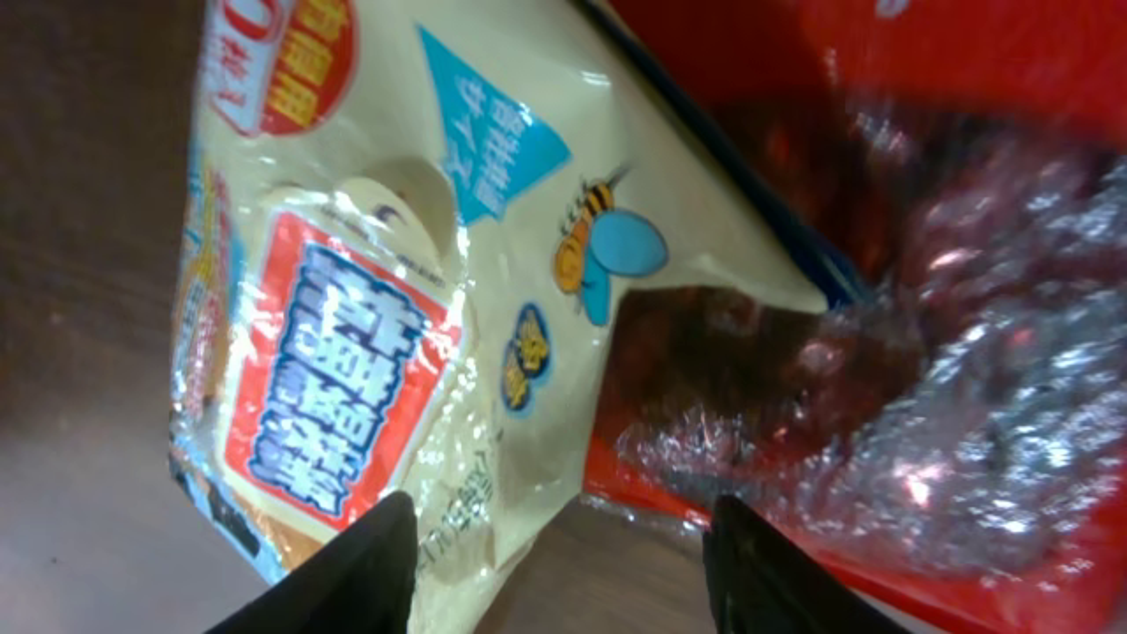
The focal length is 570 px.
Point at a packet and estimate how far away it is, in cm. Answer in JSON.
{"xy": [451, 182], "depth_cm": 9.6}
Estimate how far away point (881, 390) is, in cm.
11.3
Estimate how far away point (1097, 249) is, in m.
0.094
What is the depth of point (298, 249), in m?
0.114
